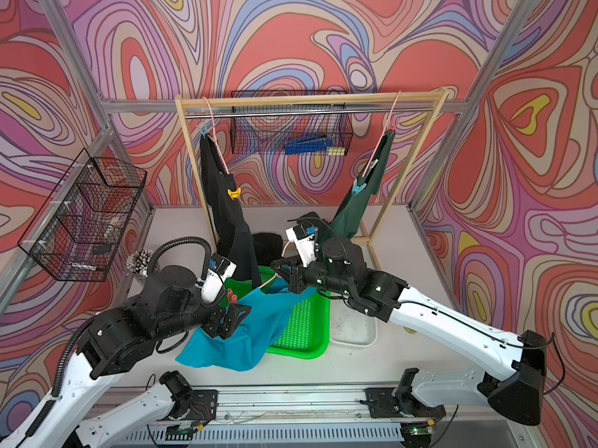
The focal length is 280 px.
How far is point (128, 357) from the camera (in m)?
0.387
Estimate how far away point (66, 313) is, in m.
0.777
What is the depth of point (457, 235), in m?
0.991
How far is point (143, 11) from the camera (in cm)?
74.2
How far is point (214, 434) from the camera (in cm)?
71.4
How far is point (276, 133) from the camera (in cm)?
101.8
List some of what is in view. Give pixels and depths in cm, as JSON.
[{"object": "metal rail base", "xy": [268, 417], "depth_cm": 74.3}, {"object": "dark green t-shirt", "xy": [344, 223], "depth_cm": 67.2}, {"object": "black t-shirt", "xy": [238, 252], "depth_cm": 68.1}, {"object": "pine cone", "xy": [132, 261], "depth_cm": 82.4}, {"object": "white plastic tray", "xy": [349, 326], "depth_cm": 89.3}, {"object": "wooden clothes rack frame", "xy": [182, 102], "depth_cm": 60.6}]
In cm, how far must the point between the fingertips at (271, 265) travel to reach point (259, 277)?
8.3
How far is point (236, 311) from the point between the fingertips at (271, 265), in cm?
19.2
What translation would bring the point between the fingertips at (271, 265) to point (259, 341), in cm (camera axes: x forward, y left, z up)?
8.4, 3.1, -22.0
